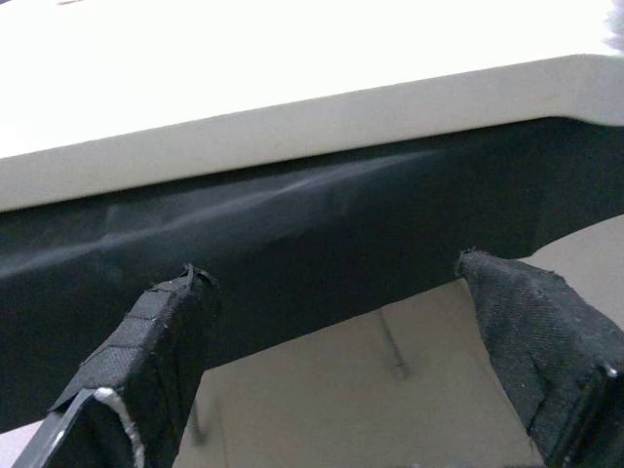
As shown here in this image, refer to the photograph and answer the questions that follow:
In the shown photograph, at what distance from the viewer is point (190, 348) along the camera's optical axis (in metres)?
0.084

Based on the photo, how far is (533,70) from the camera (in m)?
0.194

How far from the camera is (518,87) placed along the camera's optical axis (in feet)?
0.655

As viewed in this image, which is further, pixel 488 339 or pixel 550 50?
pixel 550 50

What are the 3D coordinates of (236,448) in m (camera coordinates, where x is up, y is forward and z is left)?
(-0.429, 0.802, 0.161)

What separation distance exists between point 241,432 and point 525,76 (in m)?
0.825

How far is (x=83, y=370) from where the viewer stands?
0.209ft

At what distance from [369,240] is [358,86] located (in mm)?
81

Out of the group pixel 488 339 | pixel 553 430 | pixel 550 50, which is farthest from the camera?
pixel 550 50

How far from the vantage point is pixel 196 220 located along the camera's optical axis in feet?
0.667

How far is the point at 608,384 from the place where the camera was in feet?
0.205

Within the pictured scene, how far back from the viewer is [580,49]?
19.5cm

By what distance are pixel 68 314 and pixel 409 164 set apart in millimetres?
194

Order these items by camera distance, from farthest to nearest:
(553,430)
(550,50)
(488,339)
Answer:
(550,50) → (488,339) → (553,430)

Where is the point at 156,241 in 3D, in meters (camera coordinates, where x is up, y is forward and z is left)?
(-0.003, 0.201, 0.081)

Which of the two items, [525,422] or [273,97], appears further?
[273,97]

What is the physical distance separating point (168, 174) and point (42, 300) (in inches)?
3.57

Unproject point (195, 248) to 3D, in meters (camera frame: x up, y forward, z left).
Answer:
(-0.006, 0.202, 0.061)

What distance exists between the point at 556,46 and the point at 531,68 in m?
0.024

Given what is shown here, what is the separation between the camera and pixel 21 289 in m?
0.200

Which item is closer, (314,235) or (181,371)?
(181,371)

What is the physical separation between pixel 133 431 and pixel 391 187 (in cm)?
17.0

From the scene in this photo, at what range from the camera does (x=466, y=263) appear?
104 millimetres
